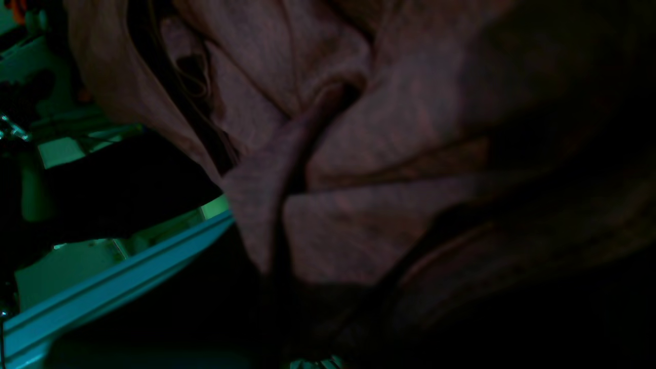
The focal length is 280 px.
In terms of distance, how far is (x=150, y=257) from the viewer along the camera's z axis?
0.27 meters

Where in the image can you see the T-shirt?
[389, 154]

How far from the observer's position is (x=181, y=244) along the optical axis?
11.11 inches
